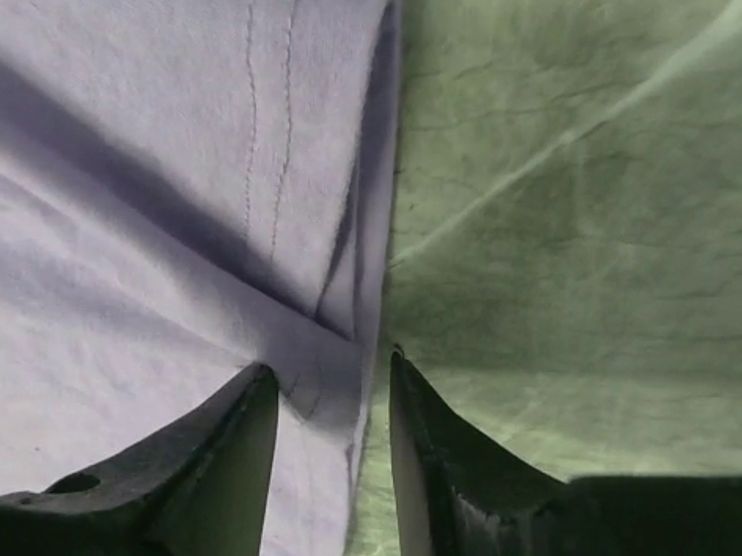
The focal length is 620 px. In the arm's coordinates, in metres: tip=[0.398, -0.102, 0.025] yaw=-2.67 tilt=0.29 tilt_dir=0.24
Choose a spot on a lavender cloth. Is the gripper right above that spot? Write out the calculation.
Lavender cloth: pixel (115, 151)
Spot straight below the gripper: (338, 351)
Error right in the image ≈ -0.048 m
Error up in the image ≈ 0.048 m
Image right, in the arm's axes = (cos(yaw), sin(yaw)) = (cos(-2.67), sin(-2.67)) = (-0.891, -0.454)
Image up, in the arm's axes = (-sin(yaw), cos(yaw)) = (0.454, -0.891)
Move = error right × image right + error up × image up = -0.048 × (-0.891, -0.454) + 0.048 × (0.454, -0.891) = (0.065, -0.021) m
New position = tip + move = (0.398, -0.102) + (0.065, -0.021) = (0.463, -0.123) m
Length of the move = √(0.065² + (-0.021)²) = 0.068 m
Lined up (within 0.02 m)? 0.068 ≥ 0.02, so no
